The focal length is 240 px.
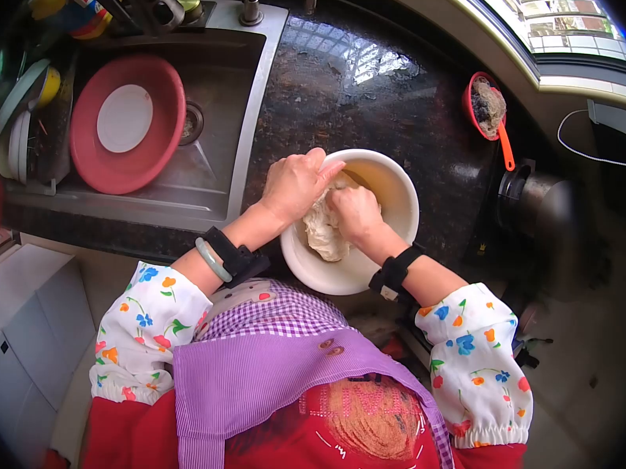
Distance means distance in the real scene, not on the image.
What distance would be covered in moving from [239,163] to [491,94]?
0.567 metres

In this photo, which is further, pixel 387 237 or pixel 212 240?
pixel 387 237

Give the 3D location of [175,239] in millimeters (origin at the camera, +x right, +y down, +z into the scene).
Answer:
(-253, 10, 393)

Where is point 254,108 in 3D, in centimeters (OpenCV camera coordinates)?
(-9.8, -21.0, 35.7)

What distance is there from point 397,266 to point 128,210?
0.480 metres

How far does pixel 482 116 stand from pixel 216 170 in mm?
659

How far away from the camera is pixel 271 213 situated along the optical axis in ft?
0.933

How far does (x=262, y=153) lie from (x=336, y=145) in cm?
13.3

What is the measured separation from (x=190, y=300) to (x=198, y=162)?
430 mm

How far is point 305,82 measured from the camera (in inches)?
14.08

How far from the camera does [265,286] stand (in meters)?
0.394

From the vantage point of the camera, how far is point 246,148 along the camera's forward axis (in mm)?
377

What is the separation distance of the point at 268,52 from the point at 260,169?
8.42 inches

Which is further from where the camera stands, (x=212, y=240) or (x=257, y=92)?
(x=257, y=92)

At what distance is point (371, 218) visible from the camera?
13.83 inches

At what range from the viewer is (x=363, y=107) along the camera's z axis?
399 millimetres

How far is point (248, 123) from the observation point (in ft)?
1.189

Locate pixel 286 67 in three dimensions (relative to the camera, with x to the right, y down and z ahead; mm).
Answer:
(-45, -286, 339)

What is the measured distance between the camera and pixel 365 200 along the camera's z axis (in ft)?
1.196

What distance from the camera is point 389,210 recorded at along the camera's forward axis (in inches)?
16.77
